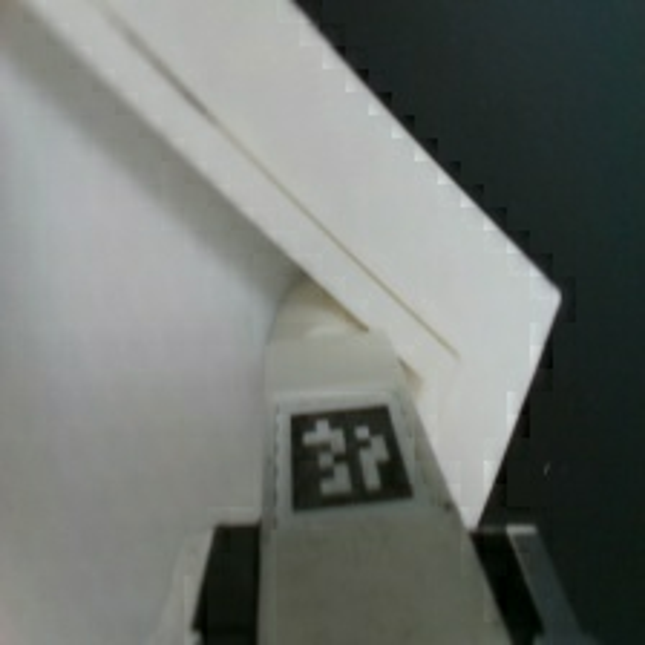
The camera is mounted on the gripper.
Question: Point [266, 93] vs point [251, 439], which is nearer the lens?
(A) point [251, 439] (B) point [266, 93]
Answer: B

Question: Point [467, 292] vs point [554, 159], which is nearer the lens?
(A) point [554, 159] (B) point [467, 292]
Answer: B

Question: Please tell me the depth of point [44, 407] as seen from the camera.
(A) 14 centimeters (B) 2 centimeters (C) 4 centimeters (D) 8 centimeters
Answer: A

